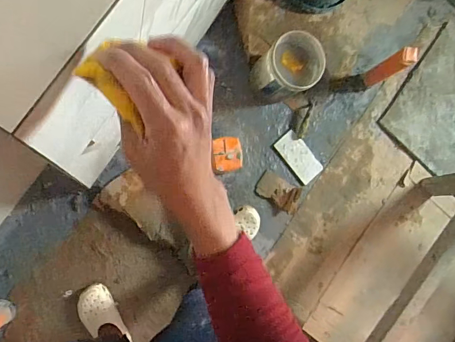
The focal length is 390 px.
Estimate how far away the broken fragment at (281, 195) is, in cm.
135.7
